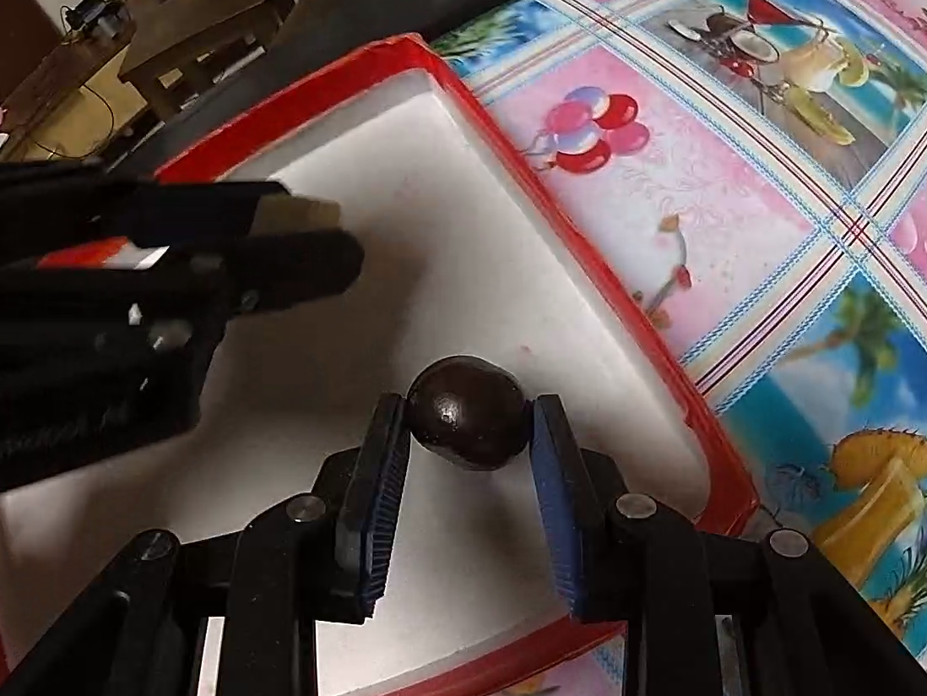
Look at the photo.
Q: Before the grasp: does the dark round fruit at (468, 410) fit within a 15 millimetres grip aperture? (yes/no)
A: No.
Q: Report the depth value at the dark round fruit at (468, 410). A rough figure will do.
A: 11 centimetres.
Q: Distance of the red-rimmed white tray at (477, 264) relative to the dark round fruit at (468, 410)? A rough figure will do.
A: 7 centimetres.
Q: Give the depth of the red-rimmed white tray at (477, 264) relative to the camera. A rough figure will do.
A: 17 centimetres.
